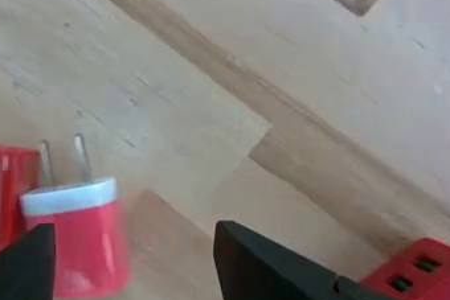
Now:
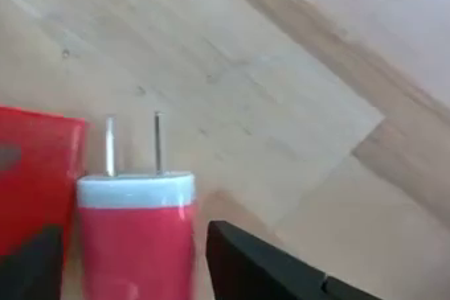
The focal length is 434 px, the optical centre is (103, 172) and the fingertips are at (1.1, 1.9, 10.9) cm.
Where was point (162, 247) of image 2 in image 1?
[92, 237]
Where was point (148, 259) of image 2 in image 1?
[83, 247]
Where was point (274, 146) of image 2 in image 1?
[187, 152]
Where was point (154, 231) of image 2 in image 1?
[85, 226]
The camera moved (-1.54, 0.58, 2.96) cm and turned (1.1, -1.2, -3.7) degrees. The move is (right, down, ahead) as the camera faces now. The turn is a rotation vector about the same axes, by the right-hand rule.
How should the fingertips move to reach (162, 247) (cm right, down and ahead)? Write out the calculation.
In image 1: (92, 237)
Lens distortion: small
With the camera's turn undone = (92, 237) rotated by (-1.1, 1.2, 3.7) degrees = (97, 245)
Disparity in x = 97 - 162 = -65 px
Pixels from centre = 97 - 103 = -6 px
Depth = (focal length · move right - pixels from centre · move ahead) / disparity = (434 · (-1.54) - (-6) · 2.96) / (-65) = (-668.36 - (-17.76)) / (-65) = -650.6 / (-65) = 10.0 cm
Right of the camera = (x - centre x) · depth / focal length = (162 - 103) · 10.0 / 434 = 1.4 cm
Down from the camera = (y - centre y) · depth / focal length = (247 - 172) · 10.0 / 434 = 1.7 cm
From the fingertips = (right, down, depth) - fingertips = (1.4, 1.7, 10.0) - (1.1, 1.9, 10.9) = (0.3, -0.2, -0.9) cm
Is that point where the fingertips would close? yes
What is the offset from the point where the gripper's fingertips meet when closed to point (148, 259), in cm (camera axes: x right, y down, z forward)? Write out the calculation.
In image 1: (83, 247)
Lens distortion: small
With the camera's turn undone = (83, 247) rotated by (-1.1, 1.2, 3.7) degrees = (87, 254)
Disparity in x = 87 - 148 = -61 px
Pixels from centre = 87 - 103 = -16 px
Depth = (focal length · move right - pixels from centre · move ahead) / disparity = (434 · (-1.54) - (-16) · 2.96) / (-61) = (-668.36 - (-47.36)) / (-61) = -621 / (-61) = 10.2 cm
Right of the camera = (x - centre x) · depth / focal length = (148 - 103) · 10.2 / 434 = 1.1 cm
Down from the camera = (y - centre y) · depth / focal length = (259 - 172) · 10.2 / 434 = 2.0 cm
From the fingertips = (right, down, depth) - fingertips = (1.1, 2.0, 10.2) - (1.1, 1.9, 10.9) = (0.0, 0.1, -0.7) cm
Is that point where the fingertips would close? yes
